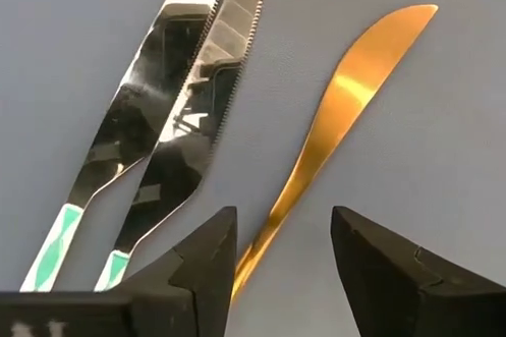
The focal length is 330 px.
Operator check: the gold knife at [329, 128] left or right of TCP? Looks like right.
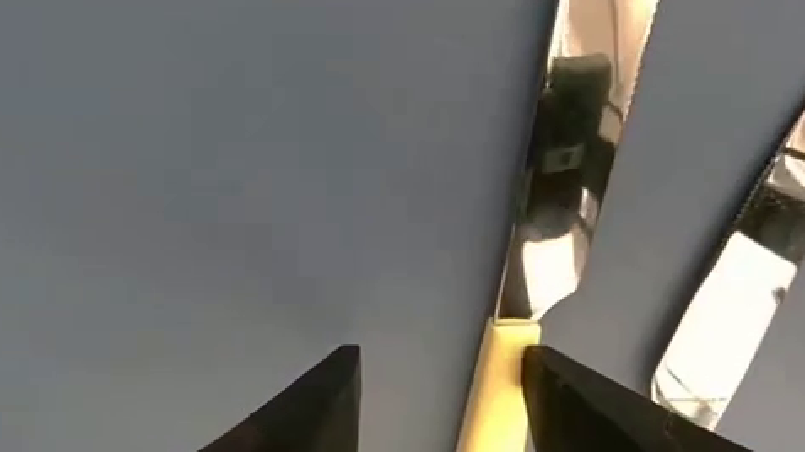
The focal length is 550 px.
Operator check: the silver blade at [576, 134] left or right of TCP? Looks like right.
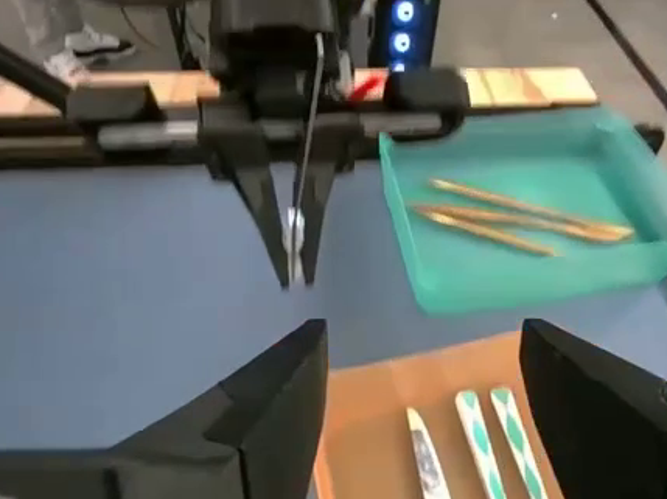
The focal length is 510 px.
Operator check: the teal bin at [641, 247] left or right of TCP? Looks like right.
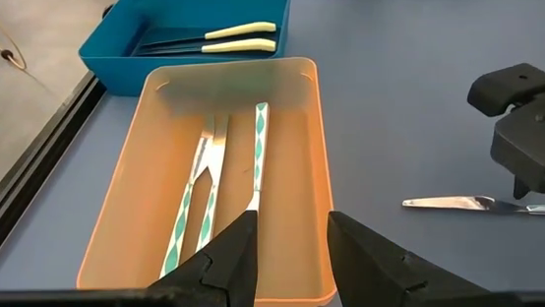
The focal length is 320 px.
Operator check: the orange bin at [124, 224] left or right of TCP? Looks like left.
